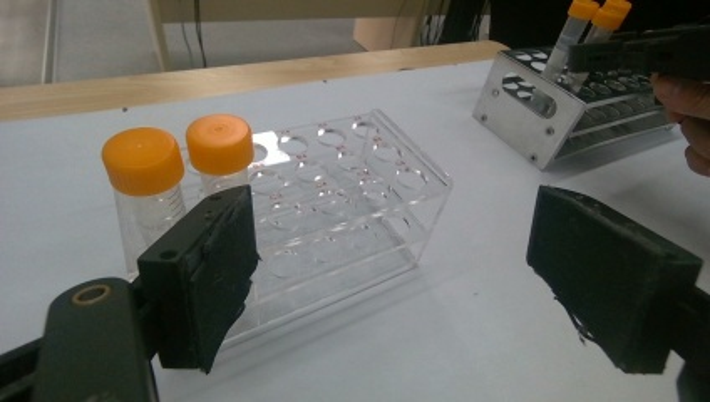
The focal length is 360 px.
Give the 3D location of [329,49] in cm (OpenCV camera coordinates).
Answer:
(-15.4, -91.0, 217.9)

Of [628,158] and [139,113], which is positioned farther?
[628,158]

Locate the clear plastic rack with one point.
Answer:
[360, 200]

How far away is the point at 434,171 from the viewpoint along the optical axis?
199 mm

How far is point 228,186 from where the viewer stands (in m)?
0.125

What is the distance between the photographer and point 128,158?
0.103 m

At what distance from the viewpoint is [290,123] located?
0.342 m

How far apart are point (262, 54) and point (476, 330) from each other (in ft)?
6.823

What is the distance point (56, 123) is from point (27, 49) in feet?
6.564

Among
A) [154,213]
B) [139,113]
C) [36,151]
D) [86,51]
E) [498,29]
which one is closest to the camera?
[154,213]

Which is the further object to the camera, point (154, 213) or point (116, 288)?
point (154, 213)

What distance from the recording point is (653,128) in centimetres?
40.6

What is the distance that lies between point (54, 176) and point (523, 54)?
1.339 feet

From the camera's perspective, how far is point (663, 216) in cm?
31.9

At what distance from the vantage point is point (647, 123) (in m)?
0.392

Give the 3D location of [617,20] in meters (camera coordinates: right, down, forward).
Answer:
(0.212, -0.146, 0.291)

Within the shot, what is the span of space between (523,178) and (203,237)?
0.319 meters

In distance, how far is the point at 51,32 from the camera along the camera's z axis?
1845 mm
